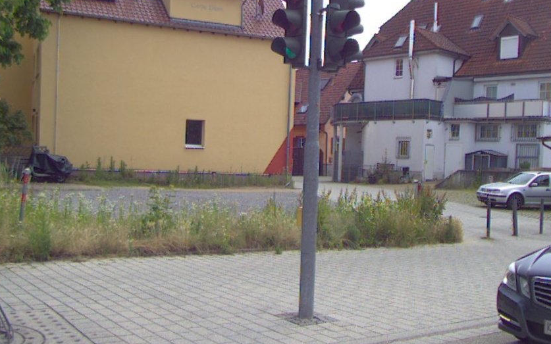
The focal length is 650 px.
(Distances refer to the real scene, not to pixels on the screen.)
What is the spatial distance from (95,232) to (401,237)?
6498 millimetres

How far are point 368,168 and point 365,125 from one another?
340 cm

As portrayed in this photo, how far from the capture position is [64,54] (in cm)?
2649

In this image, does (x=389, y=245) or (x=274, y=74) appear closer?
(x=389, y=245)

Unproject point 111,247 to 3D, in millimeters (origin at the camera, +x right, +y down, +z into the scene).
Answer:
(-2636, 1171, 10282)

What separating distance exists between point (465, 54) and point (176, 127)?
23.9 m

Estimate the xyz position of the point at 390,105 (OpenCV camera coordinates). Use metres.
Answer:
(7.12, -3.97, 40.61)

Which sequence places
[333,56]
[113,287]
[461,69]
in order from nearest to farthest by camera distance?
1. [333,56]
2. [113,287]
3. [461,69]

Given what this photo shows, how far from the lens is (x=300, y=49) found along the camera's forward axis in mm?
6619

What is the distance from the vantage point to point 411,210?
562 inches

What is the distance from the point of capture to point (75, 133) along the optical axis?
26.8 metres

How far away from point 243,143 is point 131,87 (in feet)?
18.9

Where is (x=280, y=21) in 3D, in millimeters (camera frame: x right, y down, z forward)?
(38, -1483, 6658)

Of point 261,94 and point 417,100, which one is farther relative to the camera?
point 417,100

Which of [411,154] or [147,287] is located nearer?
[147,287]

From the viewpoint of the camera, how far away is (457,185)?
33.3 meters

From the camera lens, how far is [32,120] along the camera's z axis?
2810 cm

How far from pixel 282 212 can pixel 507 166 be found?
2101 cm

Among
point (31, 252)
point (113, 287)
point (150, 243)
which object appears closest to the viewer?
point (113, 287)

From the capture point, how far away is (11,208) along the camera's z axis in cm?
1088

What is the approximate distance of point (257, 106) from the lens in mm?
30418

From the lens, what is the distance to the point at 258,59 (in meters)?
30.3

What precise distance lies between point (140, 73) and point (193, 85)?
244cm
